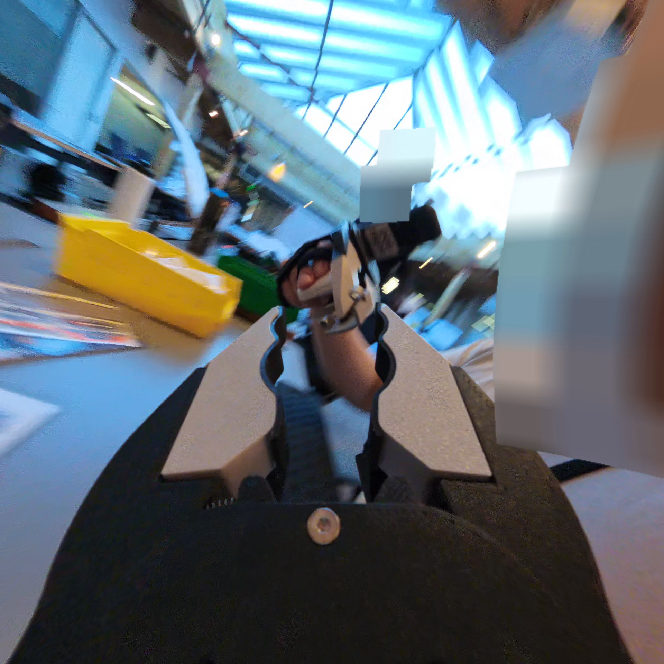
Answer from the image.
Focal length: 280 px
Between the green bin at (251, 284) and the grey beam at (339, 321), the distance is 65.6 cm.
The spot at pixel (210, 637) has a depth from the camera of 3.9 cm.
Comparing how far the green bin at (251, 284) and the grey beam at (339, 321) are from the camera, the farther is the green bin.
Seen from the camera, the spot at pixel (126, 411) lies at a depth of 31.2 cm.
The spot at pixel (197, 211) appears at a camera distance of 126.5 cm.
